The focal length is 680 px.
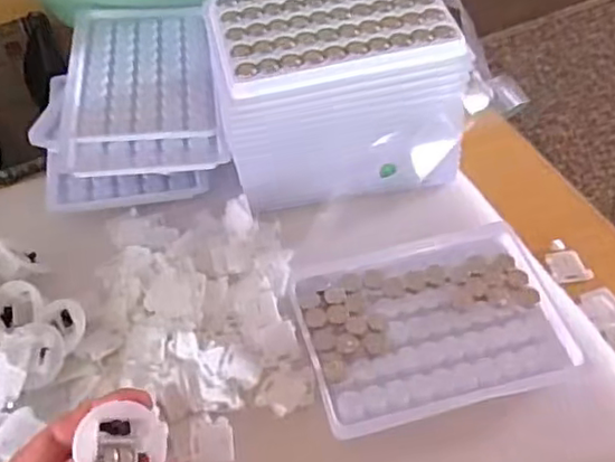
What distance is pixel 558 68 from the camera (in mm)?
1560

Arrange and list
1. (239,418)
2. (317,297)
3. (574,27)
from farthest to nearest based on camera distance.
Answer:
(574,27)
(317,297)
(239,418)

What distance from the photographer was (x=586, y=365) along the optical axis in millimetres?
340

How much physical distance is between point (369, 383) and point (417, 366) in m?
0.025

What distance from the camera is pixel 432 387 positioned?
0.337m

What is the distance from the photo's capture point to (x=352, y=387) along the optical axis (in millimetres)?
336

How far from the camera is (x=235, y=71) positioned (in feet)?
1.130

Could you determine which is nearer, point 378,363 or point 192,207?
point 378,363

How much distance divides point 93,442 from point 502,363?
0.662 ft

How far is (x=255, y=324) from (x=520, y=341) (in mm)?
134

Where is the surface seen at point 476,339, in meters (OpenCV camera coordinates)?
(0.085, 0.055, 0.352)

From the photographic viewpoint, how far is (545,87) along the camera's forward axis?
1.527 meters

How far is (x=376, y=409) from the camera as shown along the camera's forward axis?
33.0 cm

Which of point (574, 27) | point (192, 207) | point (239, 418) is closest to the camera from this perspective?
point (239, 418)

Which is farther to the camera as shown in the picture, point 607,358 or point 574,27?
point 574,27

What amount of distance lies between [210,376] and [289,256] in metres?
0.084

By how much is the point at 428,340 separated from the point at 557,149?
1.162m

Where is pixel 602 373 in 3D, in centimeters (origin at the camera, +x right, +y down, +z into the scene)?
(13.9, 6.7, 33.7)

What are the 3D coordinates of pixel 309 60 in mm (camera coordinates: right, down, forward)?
(1, -87, 348)

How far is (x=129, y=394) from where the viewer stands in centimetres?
25.9

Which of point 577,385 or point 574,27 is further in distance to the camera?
point 574,27

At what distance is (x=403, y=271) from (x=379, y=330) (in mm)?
41

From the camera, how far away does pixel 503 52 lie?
1.593 meters
